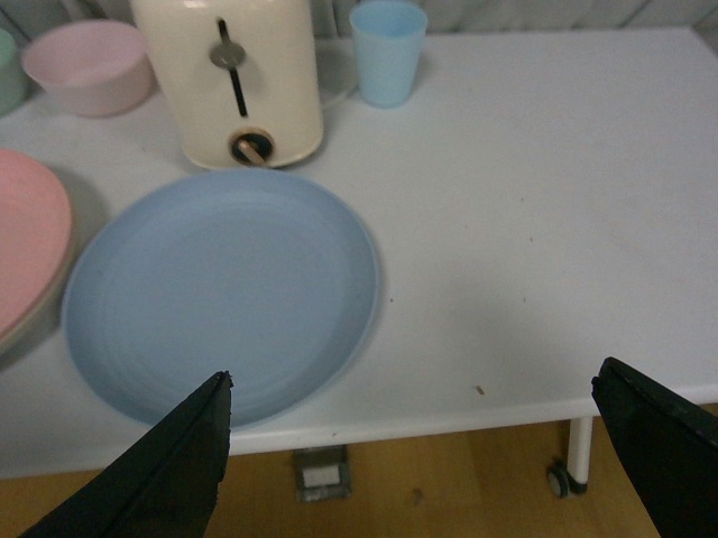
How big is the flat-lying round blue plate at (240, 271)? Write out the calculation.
True size ≈ 22.4 cm
Edge pixels: (80, 370), (364, 228)
Size in the image = √((364 - 80)² + (370 - 228)²) = 318 px
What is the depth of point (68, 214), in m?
0.362
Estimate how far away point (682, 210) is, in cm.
41.8
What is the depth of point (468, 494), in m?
1.000
